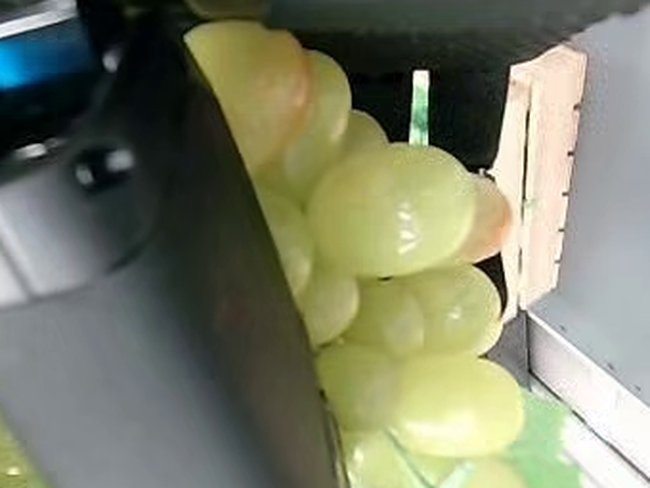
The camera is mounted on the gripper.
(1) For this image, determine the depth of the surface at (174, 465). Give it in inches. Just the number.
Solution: 2.4
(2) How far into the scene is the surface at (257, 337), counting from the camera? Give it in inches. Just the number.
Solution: 2.6
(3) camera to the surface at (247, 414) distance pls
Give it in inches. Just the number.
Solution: 2.5
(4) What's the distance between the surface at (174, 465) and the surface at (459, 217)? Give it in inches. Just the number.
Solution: 2.4
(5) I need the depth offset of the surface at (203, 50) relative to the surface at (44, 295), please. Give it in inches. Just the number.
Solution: 1.5
